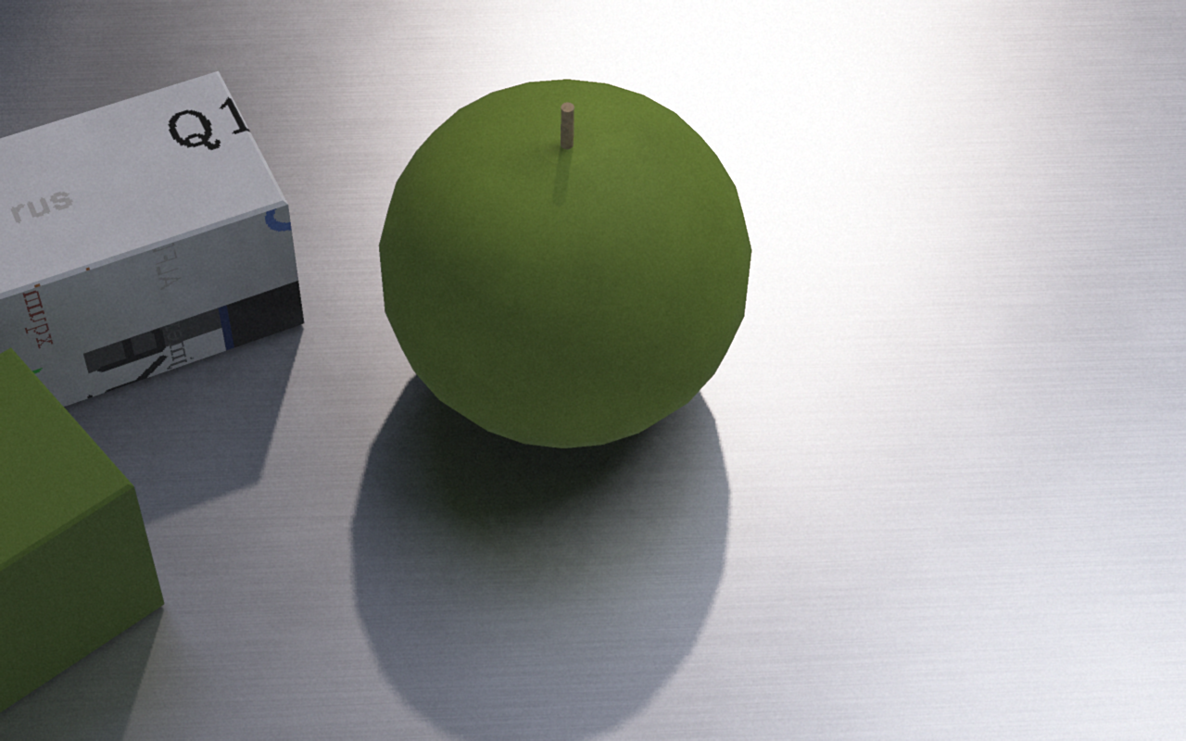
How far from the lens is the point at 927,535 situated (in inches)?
17.82

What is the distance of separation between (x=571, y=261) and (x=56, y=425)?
10.1cm

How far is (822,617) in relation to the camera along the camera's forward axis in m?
0.44

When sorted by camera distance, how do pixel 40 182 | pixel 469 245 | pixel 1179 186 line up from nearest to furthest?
pixel 469 245 < pixel 40 182 < pixel 1179 186

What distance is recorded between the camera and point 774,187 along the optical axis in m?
0.51

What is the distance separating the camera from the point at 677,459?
0.46 metres

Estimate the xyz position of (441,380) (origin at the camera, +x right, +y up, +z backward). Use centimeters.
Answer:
(-3.0, -0.2, -43.4)

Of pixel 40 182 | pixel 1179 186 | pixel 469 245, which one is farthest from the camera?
pixel 1179 186

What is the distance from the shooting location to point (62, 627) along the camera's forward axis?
419 millimetres

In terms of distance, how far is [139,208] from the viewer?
449mm

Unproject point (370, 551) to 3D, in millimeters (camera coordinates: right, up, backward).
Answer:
(-45, -37, -448)

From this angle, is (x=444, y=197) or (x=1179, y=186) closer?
(x=444, y=197)

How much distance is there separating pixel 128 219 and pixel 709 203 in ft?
0.39

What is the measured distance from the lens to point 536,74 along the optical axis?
20.94 inches

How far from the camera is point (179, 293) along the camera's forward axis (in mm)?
457

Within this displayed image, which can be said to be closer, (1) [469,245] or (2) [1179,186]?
(1) [469,245]

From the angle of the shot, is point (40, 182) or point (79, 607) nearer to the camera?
point (79, 607)

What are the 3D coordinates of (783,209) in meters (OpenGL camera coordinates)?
(0.044, 0.037, -0.507)

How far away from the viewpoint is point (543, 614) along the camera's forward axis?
43.9 cm

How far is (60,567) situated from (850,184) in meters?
0.21

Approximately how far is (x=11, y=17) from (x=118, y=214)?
0.384ft

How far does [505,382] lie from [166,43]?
16.4 cm

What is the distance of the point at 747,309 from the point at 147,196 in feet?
0.43
